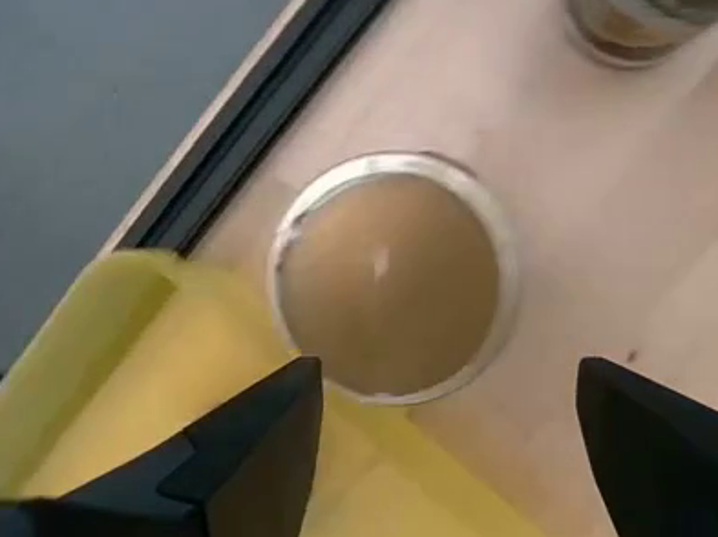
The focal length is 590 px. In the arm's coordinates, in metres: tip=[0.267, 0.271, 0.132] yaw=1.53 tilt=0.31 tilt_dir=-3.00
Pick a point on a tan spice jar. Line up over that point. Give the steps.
Tan spice jar: at (390, 274)
Spot straight below the gripper: (445, 368)
Offset right in the picture ≈ -0.012 m
Offset up in the picture ≈ 0.022 m
Picture right, in the arm's axes = (cos(yaw), sin(yaw)) = (cos(1.53), sin(1.53)) = (0.041, 0.999)
Picture up, in the arm's axes = (-sin(yaw), cos(yaw)) = (-0.999, 0.041)
Move = offset right · picture right + offset up · picture up = -0.012 · (0.041, 0.999) + 0.022 · (-0.999, 0.041) = (-0.022, -0.011) m
Goal = tip + move = (0.267, 0.271) + (-0.022, -0.011) = (0.245, 0.260) m
Distance to move = √((-0.022)² + (-0.011)²) = 0.025 m
Already lined up (within 0.02 m)? 0.025 ≥ 0.02, so no
